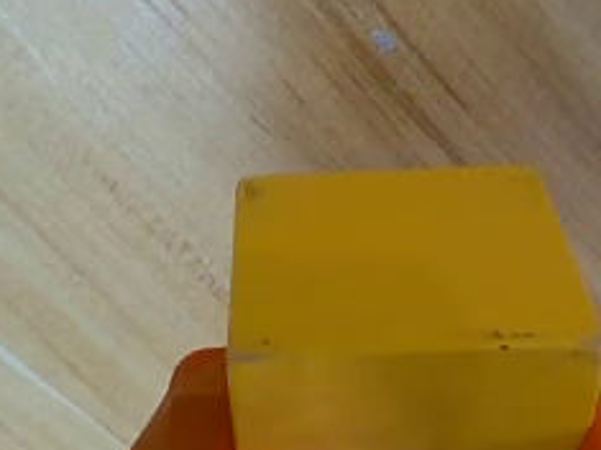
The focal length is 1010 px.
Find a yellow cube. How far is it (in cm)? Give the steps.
Position in the image: (415, 323)
Opposite edges: (232, 387), (600, 368)
Apparent span = √((600 - 232)² + (387 - 368)²) = 368 px
Actual span ≈ 4.1 cm
Depth = focal length × actual span / apparent span = 1010 × 4.1 / 368 = 11.3 cm
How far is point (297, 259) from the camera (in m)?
0.121
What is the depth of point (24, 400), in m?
0.211
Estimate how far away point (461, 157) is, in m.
0.178
